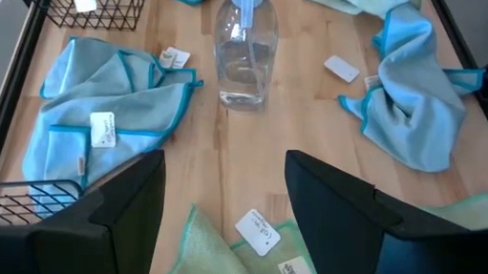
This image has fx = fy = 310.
Measured sideways from the fingers, the position of the white tag at (254, 228) is 6.1 centimetres right.
Measured sideways from the fingers, the position of the light blue towel at (409, 111) is 26.9 centimetres right.
To be level with the light blue towel at (409, 111), the gripper must still advance 28.6 centimetres.
Along the camera's viewing axis, the white tag at (254, 228) is 39.4 centimetres out.
The forward offset of the bottle at (245, 24) from the gripper's fingertips along the gripper's axis is 20.7 centimetres.
In the photo, the bottle at (245, 24) is found to the right of the gripper.
To point right at the bottle at (245, 24), the image-frame shift for the gripper is up.
In the camera picture, the jaws need to travel toward the white tag at (254, 228) by going down.
